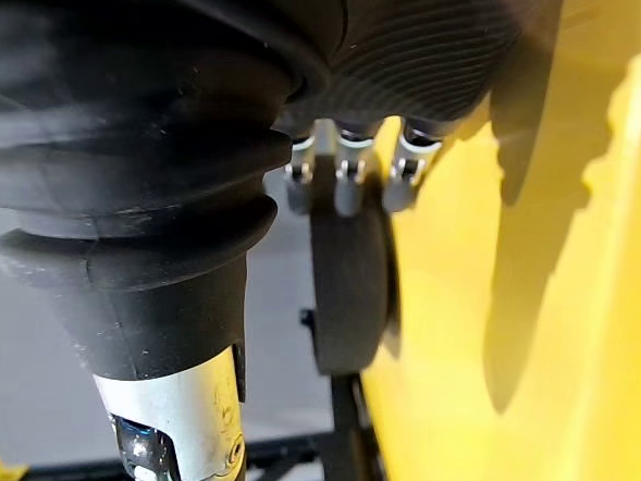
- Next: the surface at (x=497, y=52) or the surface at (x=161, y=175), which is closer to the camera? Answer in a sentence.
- The surface at (x=161, y=175) is nearer the lens.
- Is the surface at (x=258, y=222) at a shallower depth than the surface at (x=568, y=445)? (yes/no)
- yes
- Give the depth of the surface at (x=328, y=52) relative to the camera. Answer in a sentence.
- It's roughly 6.5 centimeters from the lens.
